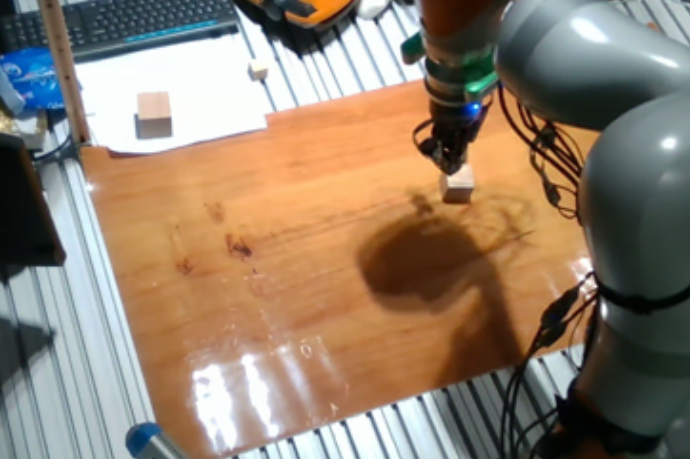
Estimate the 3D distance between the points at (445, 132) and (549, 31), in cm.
37.4
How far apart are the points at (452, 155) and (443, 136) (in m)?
0.059
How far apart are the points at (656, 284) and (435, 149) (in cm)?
50.2
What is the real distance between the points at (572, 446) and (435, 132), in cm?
50.3
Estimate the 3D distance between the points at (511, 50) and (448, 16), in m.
0.162
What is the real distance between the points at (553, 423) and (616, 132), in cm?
36.9
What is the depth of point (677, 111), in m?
0.772
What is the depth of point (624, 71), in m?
0.852
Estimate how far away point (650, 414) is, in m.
0.900
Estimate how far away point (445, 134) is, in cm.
124.5
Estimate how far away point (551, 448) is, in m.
0.988
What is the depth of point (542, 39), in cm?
87.8
